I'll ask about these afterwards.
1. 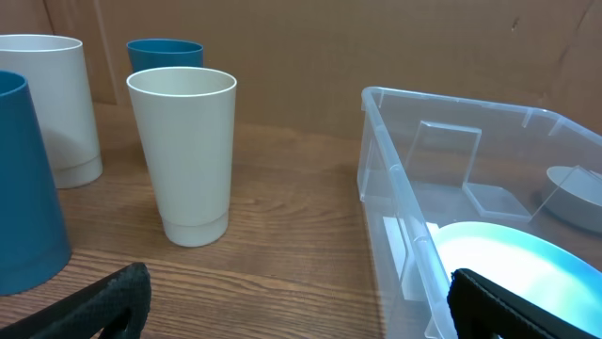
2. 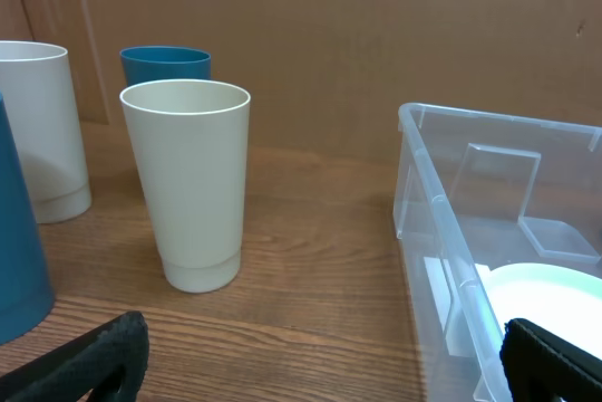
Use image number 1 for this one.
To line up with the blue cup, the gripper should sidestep left.
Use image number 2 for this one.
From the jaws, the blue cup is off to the left as seen in the photo.
